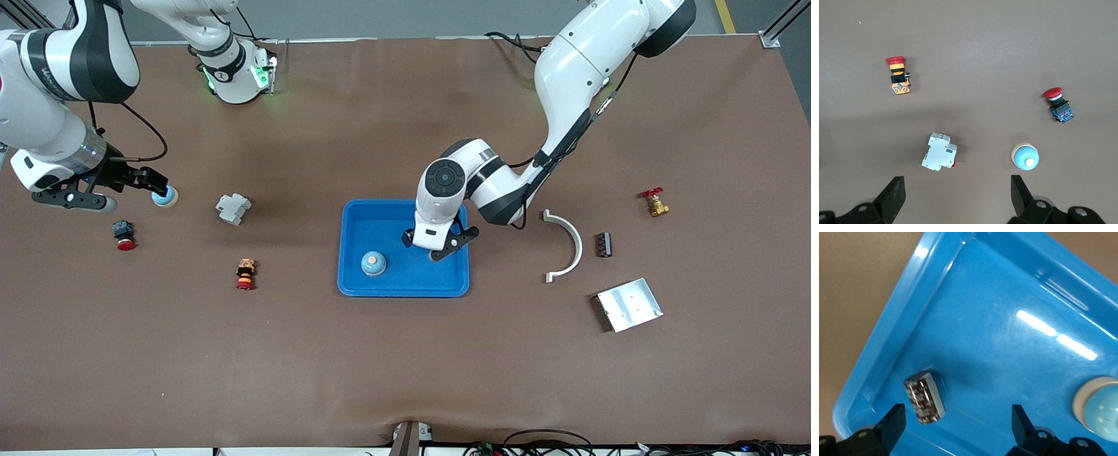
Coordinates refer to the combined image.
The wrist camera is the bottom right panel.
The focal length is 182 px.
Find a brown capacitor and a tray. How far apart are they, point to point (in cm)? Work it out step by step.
Brown capacitor: pixel (924, 397), depth ≈ 17.1 cm
Tray: pixel (903, 301), depth ≈ 15.1 cm
Offset across the image ≈ 8.7 cm
Depth offset = 17.1 - 15.1 = 2.0 cm
Distance = √(offset across the image² + depth offset²) = √(8.7² + 2.0²) = 8.9 cm
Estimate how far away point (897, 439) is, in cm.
13.4
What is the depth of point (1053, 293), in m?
0.18
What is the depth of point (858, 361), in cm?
16.3
